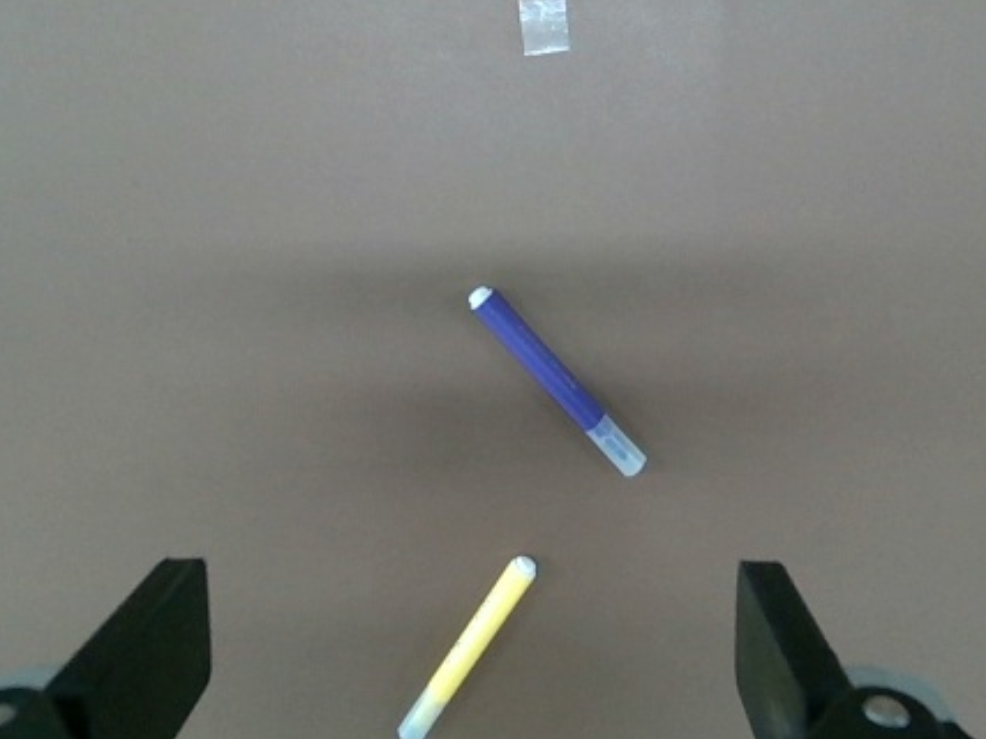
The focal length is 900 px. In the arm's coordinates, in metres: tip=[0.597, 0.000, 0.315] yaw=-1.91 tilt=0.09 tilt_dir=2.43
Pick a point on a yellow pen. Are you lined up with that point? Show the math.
Yellow pen: pixel (516, 578)
Going straight down, the gripper lands at: (530, 258)
Error right in the picture ≈ -0.012 m
Error up in the picture ≈ -0.179 m
Picture right, in the arm's axes = (cos(yaw), sin(yaw)) = (cos(-1.91), sin(-1.91)) = (-0.333, -0.943)
Picture up, in the arm's axes = (-sin(yaw), cos(yaw)) = (0.943, -0.333)
Move = error right × picture right + error up × picture up = -0.012 × (-0.333, -0.943) + (-0.179) × (0.943, -0.333) = (-0.165, 0.071) m
New position = tip + move = (0.597, 0.000) + (-0.165, 0.071) = (0.432, 0.071) m
Distance to move = √((-0.165)² + 0.071²) = 0.180 m
Lined up (within 0.02 m)? 0.180 ≥ 0.02, so no
